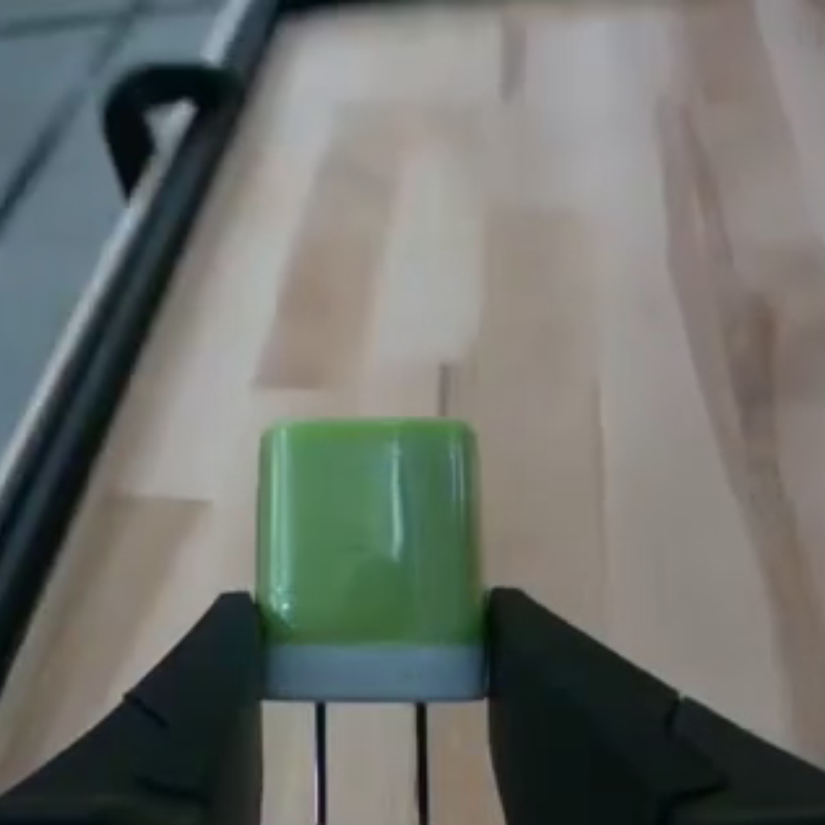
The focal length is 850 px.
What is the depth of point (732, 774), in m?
0.061
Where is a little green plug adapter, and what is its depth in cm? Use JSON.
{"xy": [368, 563], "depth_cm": 9.1}
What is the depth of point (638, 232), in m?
0.343
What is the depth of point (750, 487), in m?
0.260
